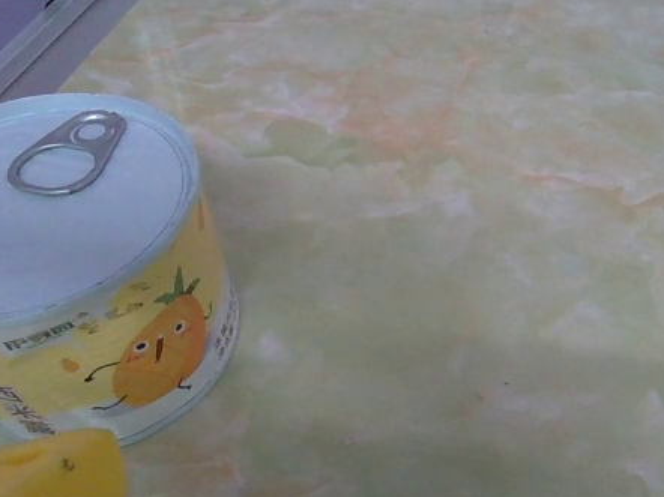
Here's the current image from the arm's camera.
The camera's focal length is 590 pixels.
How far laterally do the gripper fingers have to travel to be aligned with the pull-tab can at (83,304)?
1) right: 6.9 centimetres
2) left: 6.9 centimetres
2
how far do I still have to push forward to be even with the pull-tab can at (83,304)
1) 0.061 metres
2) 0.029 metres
2
